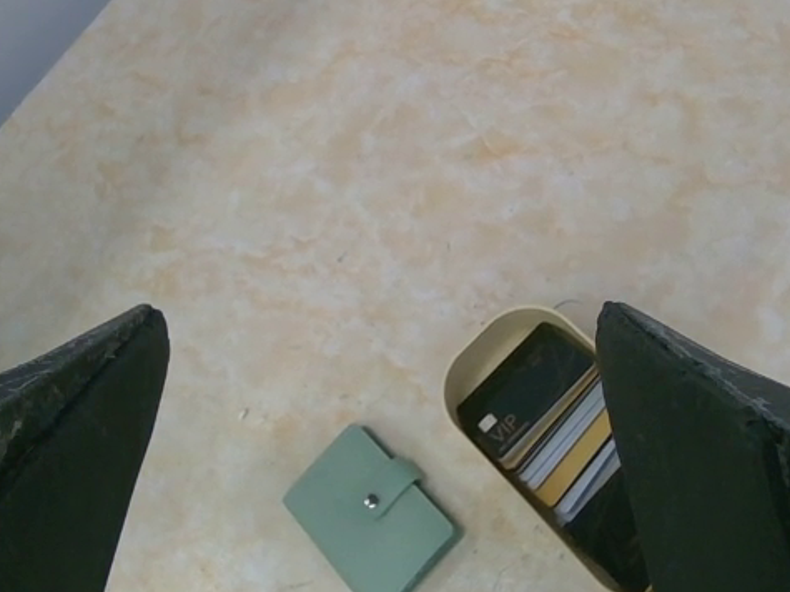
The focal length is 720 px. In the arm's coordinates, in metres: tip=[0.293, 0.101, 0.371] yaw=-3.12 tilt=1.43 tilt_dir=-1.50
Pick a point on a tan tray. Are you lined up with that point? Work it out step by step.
Tan tray: pixel (501, 336)
Where the gripper would land if lowered vertically: (563, 536)
Error right in the picture ≈ -0.028 m
Error up in the picture ≈ 0.129 m
Picture right, in the arm's axes = (cos(yaw), sin(yaw)) = (cos(-3.12), sin(-3.12)) = (-1.000, -0.022)
Picture up, in the arm's axes = (-sin(yaw), cos(yaw)) = (0.022, -1.000)
Move = error right · picture right + error up · picture up = -0.028 · (-1.000, -0.022) + 0.129 · (0.022, -1.000) = (0.031, -0.128) m
Target = tip + move = (0.293, 0.101) + (0.031, -0.128) = (0.324, -0.027) m
Length of the move = √(0.031² + (-0.128)²) = 0.132 m
Lined up (within 0.02 m)? 0.132 ≥ 0.02, so no
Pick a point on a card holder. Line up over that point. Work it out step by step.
Card holder: pixel (363, 511)
Where the gripper would land if lowered vertically: (563, 536)
Error right in the picture ≈ -0.131 m
Error up in the picture ≈ 0.023 m
Picture right, in the arm's axes = (cos(yaw), sin(yaw)) = (cos(-3.12), sin(-3.12)) = (-1.000, -0.022)
Picture up, in the arm's axes = (-sin(yaw), cos(yaw)) = (0.022, -1.000)
Move = error right · picture right + error up · picture up = -0.131 · (-1.000, -0.022) + 0.023 · (0.022, -1.000) = (0.132, -0.020) m
Target = tip + move = (0.293, 0.101) + (0.132, -0.020) = (0.425, 0.081) m
Length of the move = √(0.132² + (-0.020)²) = 0.134 m
Lined up before moving (within 0.02 m)? 0.134 ≥ 0.02, so no
